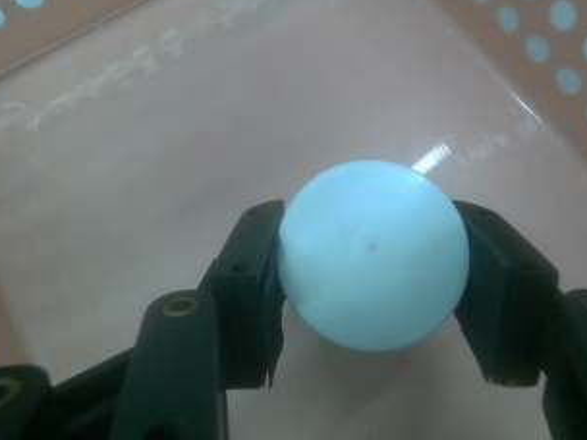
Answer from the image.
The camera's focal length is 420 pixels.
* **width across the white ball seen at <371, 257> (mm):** 35
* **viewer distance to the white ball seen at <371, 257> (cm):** 7.4
